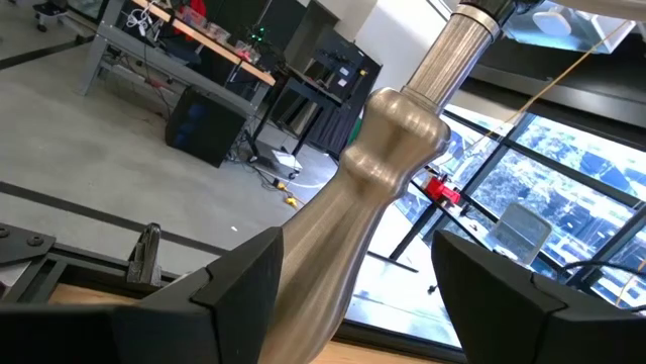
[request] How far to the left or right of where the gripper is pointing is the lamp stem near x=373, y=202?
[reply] Close to 10 millimeters right.
